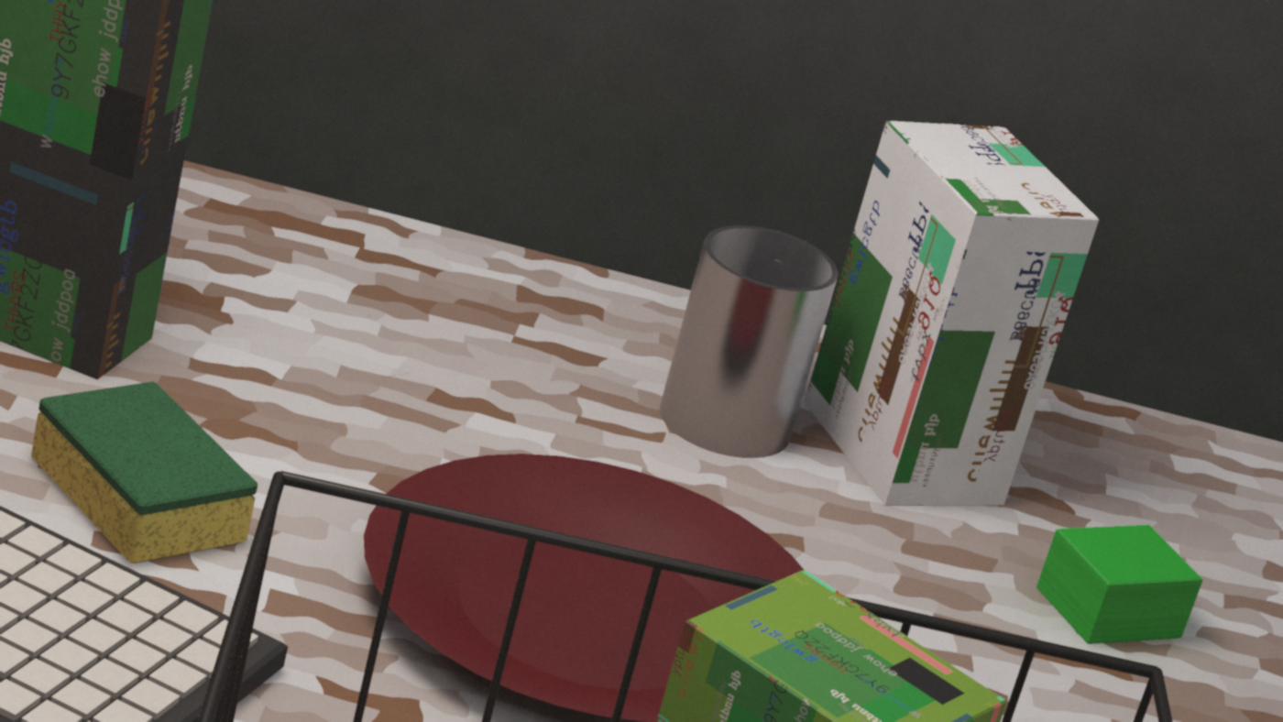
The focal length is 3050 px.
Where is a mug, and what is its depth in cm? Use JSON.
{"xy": [747, 341], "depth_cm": 145.2}
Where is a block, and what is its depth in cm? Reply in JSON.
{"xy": [1119, 584], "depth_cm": 138.8}
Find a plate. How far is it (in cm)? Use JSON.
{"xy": [563, 585], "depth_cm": 133.3}
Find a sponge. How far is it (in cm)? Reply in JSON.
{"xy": [143, 471], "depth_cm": 128.4}
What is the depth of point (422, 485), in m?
1.352
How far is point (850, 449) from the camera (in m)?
1.503
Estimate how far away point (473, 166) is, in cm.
180.4
